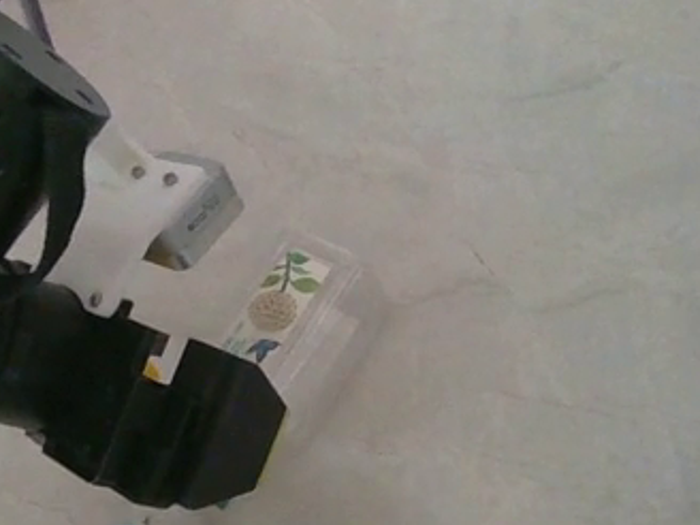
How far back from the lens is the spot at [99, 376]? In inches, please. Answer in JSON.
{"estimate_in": 11.3}
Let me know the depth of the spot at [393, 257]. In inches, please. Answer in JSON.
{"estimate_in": 18.2}
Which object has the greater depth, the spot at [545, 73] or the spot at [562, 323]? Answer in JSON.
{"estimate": "spot at [545, 73]"}
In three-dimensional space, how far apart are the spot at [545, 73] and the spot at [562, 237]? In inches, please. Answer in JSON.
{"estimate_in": 4.4}
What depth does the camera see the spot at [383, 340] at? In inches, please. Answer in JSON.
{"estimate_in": 17.2}
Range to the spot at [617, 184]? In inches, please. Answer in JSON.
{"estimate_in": 17.7}
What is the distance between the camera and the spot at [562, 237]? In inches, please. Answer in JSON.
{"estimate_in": 17.4}
